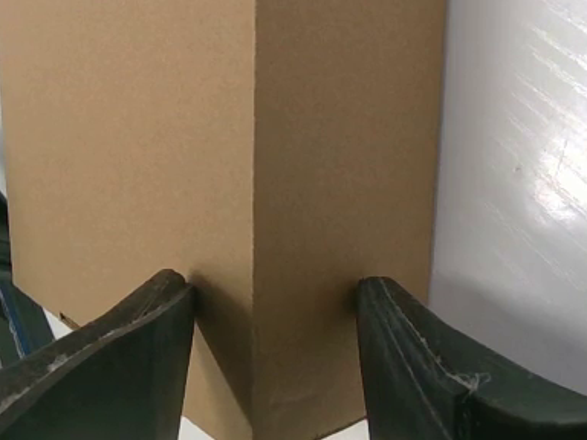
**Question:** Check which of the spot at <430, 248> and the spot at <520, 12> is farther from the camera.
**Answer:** spot at <430, 248>

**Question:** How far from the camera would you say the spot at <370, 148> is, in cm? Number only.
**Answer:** 14.9

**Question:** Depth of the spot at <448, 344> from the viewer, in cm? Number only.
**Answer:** 9.5

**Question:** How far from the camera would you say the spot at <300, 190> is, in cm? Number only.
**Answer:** 13.8

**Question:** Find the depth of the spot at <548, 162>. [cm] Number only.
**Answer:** 14.1

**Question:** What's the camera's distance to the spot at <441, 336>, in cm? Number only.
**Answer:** 9.9

